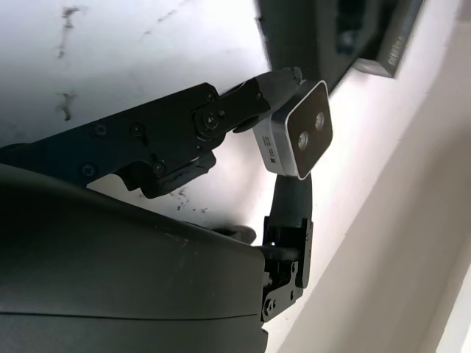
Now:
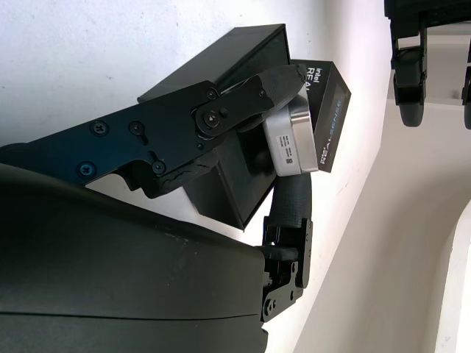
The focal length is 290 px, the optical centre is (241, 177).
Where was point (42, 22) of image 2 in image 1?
out of view
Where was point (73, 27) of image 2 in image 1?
out of view
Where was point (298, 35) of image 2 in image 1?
out of view
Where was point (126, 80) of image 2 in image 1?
out of view
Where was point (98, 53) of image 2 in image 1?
out of view
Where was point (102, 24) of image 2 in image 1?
out of view
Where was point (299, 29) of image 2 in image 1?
out of view
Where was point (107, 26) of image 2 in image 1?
out of view
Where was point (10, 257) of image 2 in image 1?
on the gripper
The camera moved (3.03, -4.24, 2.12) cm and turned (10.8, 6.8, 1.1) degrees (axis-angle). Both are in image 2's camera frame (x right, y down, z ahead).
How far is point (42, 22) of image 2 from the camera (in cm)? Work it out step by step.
Match in image 1: out of view, so can't triangulate
Depth ≈ 9.8 cm
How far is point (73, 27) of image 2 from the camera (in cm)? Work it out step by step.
Match in image 1: out of view, so can't triangulate
Depth ≈ 10.6 cm
